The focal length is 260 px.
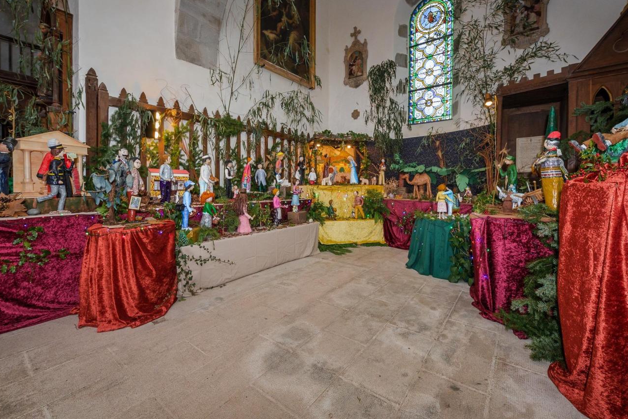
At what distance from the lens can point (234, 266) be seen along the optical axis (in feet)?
13.0

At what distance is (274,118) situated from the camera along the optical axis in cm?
700

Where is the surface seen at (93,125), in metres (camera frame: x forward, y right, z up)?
(4.01, -3.35, 1.29)

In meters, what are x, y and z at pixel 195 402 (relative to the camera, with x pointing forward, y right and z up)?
(1.75, -0.77, -1.25)

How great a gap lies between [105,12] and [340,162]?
5.48 meters

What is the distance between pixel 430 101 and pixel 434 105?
173mm

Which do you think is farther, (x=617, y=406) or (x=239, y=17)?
(x=239, y=17)

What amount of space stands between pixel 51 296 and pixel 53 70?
9.82 ft

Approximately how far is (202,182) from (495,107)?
6003 mm

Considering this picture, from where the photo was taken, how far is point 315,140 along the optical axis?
7.07 metres

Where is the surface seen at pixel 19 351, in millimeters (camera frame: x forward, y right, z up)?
(2336, -2517, -1213)

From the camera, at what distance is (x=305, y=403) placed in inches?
68.2

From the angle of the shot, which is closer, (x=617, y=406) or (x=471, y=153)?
(x=617, y=406)

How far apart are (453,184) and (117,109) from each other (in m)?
7.09

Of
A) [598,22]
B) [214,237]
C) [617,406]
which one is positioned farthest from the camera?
[598,22]

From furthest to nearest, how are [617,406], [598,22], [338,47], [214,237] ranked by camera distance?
1. [338,47]
2. [598,22]
3. [214,237]
4. [617,406]

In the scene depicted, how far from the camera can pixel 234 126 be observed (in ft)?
18.8

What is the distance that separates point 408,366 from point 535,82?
206 inches

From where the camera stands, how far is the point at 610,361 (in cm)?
154

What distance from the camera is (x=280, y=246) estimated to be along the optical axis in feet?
15.3

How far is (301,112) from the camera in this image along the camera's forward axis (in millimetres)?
7658

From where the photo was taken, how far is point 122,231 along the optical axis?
107 inches

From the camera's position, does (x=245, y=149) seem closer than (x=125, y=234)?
No
